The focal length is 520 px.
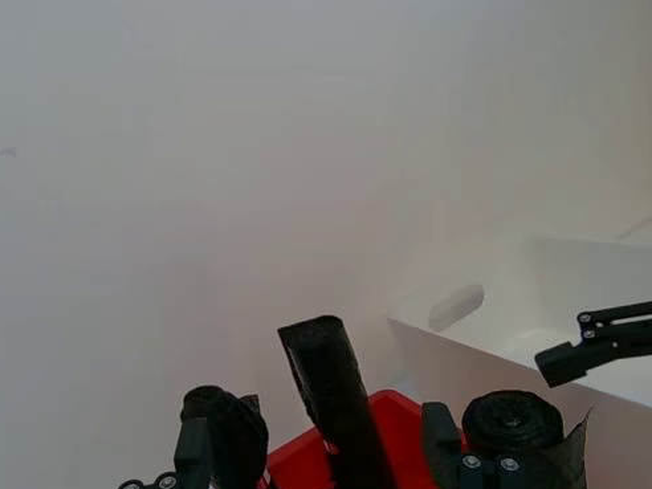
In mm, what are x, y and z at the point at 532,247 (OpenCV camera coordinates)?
(216, 3, 562)

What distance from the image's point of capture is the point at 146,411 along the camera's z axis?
442 millimetres

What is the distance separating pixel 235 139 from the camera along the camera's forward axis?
0.462 metres

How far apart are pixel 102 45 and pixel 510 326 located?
48.7 centimetres

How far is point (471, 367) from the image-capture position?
40.1 cm

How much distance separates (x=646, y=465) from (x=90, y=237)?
414 mm

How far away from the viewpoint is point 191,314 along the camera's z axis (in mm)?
456

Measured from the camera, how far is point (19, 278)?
0.383m

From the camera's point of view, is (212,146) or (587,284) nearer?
(212,146)

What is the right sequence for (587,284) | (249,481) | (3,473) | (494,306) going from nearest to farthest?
(249,481) → (3,473) → (587,284) → (494,306)

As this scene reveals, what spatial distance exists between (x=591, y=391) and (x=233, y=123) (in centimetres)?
34.1

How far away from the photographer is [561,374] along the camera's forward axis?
25.6 cm

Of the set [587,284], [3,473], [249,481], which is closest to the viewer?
[249,481]

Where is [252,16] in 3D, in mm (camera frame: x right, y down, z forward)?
(-65, -201, 460)

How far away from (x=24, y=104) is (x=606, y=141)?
704mm

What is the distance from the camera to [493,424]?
230 mm

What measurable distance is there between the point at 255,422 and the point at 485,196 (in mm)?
406

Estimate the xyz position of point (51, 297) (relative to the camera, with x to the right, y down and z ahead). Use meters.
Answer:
(-0.216, 0.042, 0.396)

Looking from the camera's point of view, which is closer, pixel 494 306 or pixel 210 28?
pixel 210 28

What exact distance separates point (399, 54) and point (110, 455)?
1.537 feet

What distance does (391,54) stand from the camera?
539 mm

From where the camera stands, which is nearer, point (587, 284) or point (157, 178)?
point (157, 178)

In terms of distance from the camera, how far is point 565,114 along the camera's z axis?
0.683 metres
